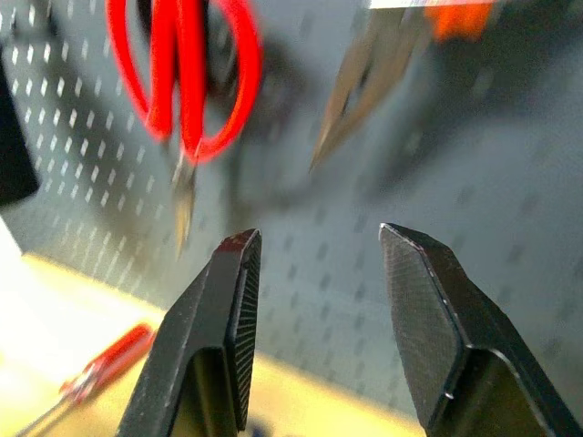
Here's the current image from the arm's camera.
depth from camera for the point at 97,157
10.7 in

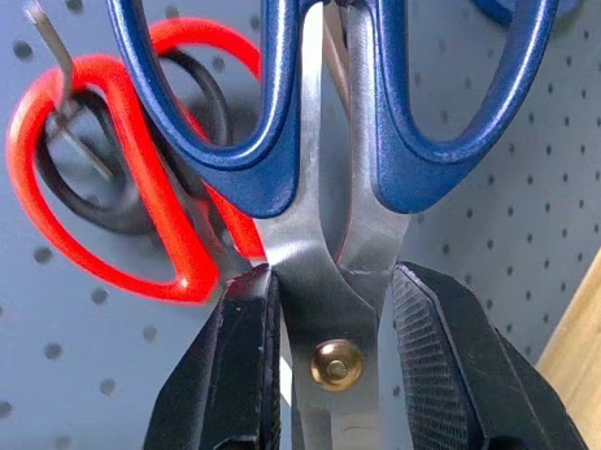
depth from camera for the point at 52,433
7.5 in

